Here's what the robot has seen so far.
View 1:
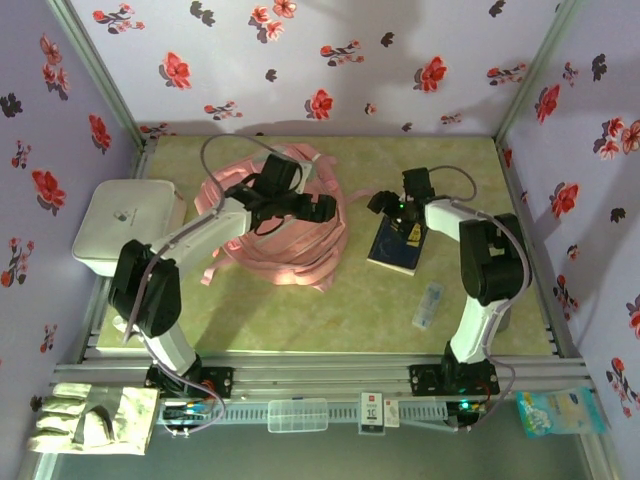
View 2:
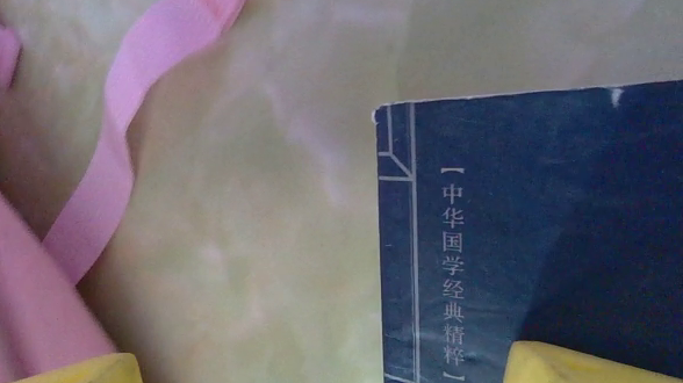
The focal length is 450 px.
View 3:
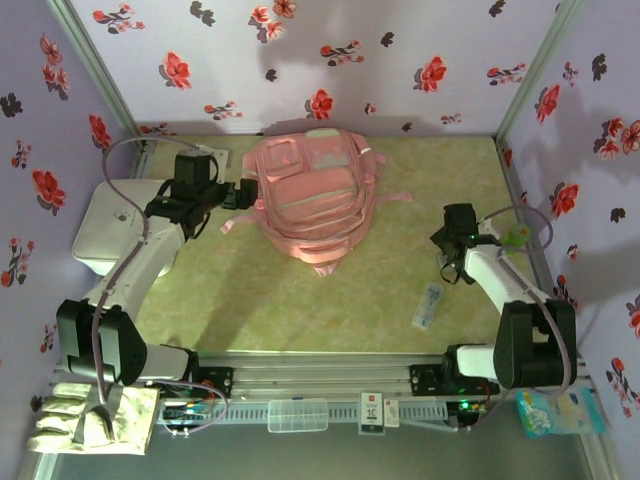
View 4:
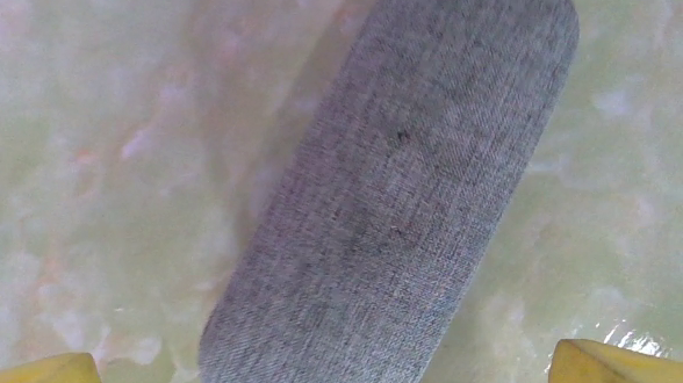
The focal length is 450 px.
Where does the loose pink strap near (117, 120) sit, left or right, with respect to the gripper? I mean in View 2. left
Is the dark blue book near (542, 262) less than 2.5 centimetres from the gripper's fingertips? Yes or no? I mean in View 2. no
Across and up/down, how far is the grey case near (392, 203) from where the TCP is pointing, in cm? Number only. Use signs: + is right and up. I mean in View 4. (1.9, 1.9)
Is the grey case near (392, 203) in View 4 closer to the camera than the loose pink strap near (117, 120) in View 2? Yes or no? yes
